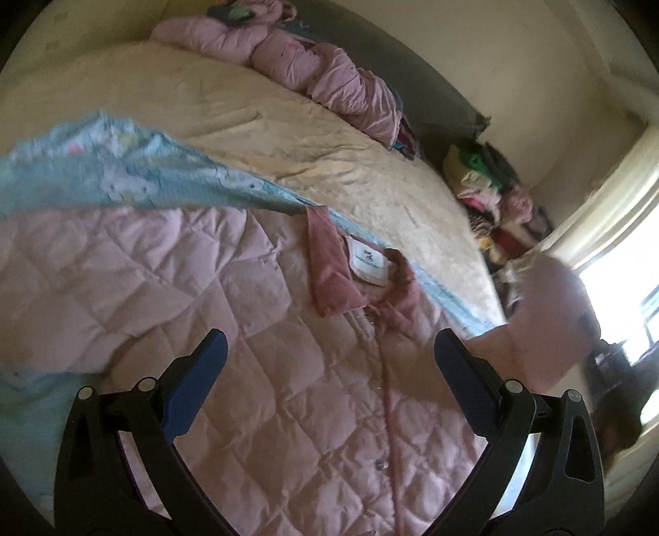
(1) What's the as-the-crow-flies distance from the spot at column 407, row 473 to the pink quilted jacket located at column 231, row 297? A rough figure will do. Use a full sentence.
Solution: The real-world distance between the spot at column 407, row 473 and the pink quilted jacket located at column 231, row 297 is approximately 0.30 m.
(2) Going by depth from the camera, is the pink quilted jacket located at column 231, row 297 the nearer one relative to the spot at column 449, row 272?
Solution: Yes.
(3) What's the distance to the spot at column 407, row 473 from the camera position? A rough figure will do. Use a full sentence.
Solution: In this image, the depth of the spot at column 407, row 473 is roughly 0.22 m.
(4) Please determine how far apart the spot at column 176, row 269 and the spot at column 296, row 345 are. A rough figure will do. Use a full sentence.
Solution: Taking depth into account, the spot at column 176, row 269 and the spot at column 296, row 345 are 0.15 m apart.
